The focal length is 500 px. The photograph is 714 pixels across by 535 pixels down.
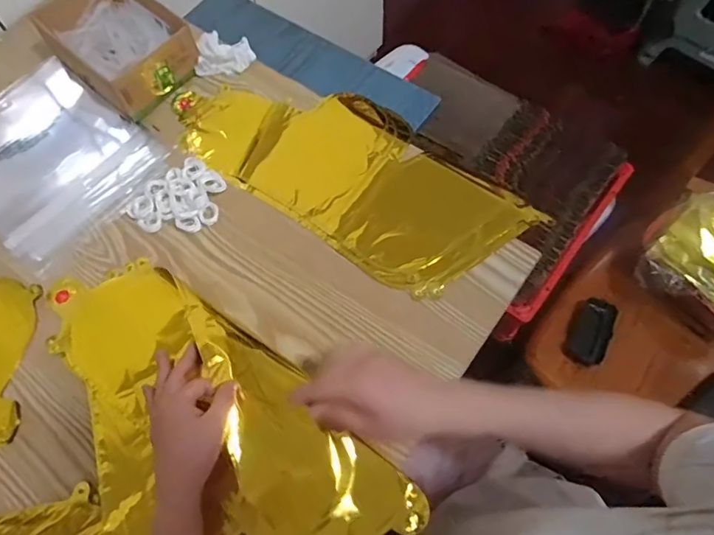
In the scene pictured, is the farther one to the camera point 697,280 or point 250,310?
point 697,280

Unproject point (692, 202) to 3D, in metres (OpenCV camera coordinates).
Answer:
(0.570, -0.111, 0.870)

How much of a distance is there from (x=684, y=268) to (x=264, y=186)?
0.71 meters

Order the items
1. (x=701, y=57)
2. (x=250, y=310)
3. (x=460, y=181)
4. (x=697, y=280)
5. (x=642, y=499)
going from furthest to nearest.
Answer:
(x=701, y=57) → (x=697, y=280) → (x=460, y=181) → (x=250, y=310) → (x=642, y=499)

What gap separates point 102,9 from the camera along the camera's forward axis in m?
0.67

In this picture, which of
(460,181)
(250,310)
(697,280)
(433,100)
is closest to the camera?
(250,310)

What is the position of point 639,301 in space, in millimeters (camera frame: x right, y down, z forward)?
(490, 58, 887)

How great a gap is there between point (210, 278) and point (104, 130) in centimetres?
27.0

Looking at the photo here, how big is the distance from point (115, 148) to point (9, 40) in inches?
11.43

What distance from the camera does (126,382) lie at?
504 millimetres

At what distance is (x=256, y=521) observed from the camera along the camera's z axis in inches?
17.53

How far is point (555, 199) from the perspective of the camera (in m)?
0.86

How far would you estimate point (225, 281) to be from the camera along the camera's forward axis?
543 millimetres

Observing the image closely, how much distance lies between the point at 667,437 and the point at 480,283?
8.44 inches

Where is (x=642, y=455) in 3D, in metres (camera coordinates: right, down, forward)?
(0.217, 0.143, 0.389)

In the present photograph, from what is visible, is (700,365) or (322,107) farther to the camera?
(700,365)

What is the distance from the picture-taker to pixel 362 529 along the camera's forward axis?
44.3cm

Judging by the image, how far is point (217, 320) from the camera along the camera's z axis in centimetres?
49.7

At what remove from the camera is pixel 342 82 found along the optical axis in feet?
2.30

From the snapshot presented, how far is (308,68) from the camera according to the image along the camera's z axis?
70.9cm

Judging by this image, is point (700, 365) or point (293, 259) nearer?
point (293, 259)

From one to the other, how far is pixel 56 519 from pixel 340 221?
40.3 cm

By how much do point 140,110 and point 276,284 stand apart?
30.1 cm
